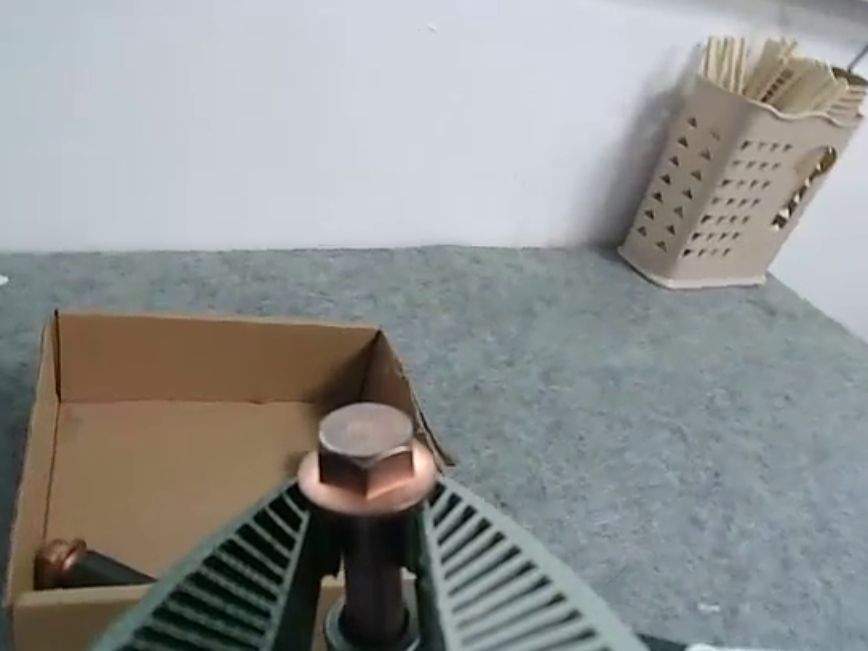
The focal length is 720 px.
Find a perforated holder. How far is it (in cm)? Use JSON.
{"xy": [740, 170], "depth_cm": 54.9}
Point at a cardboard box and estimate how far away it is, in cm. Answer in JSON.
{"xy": [168, 421], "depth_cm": 35.4}
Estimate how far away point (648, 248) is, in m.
0.620
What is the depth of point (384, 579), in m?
0.115
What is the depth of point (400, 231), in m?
0.548
